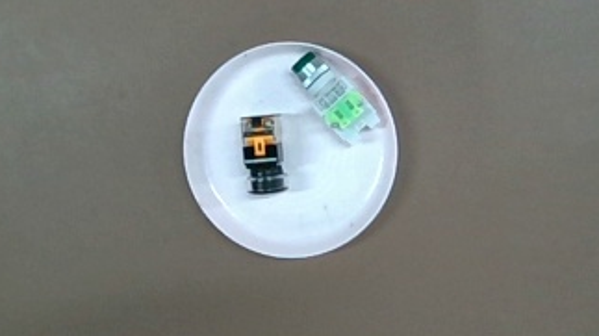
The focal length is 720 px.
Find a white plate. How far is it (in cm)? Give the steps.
Pixel: (340, 182)
Edges: (290, 43), (290, 257)
Size in the image = 257 − 43 = 214 px
Real size ≈ 18.4 cm
Distance = focal length × real size / size in the image = 720 × 18.4 / 214 = 61.9 cm
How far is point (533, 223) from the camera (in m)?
0.61
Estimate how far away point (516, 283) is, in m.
0.61
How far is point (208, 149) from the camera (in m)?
0.63
